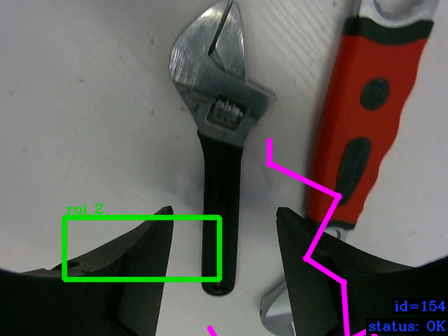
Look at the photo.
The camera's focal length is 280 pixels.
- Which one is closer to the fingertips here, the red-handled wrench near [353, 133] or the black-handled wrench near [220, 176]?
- The black-handled wrench
